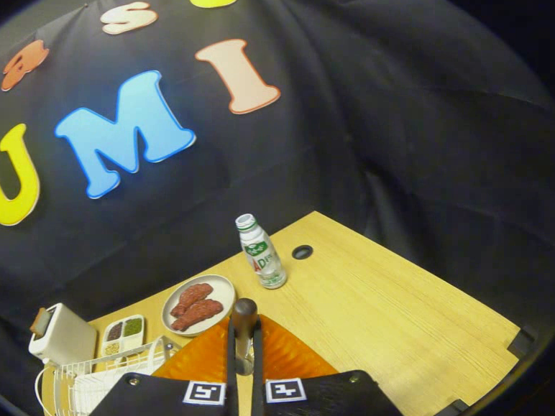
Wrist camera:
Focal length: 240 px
[INFO] range the small compartment tray at pixel <123, 332> to the orange plate at pixel <282, 357>: 59.0 cm
[INFO] distant one of the small compartment tray at pixel <123, 332>, the orange plate at pixel <282, 357>: The small compartment tray
[INFO] depth to the bottle at pixel <261, 251>: 44.0 cm
[INFO] pixel <157, 325> camera depth: 44.5 cm
[INFO] measured depth of the wooden desk at pixel <390, 317>: 31.0 cm
[INFO] shallower of pixel <349, 311> and the dark-handled spoon at pixel <244, 314>: The dark-handled spoon at pixel <244, 314>
[INFO] pixel <195, 197> observed depth: 59.4 cm
[INFO] camera-to-pixel <78, 337> distance: 34.4 cm
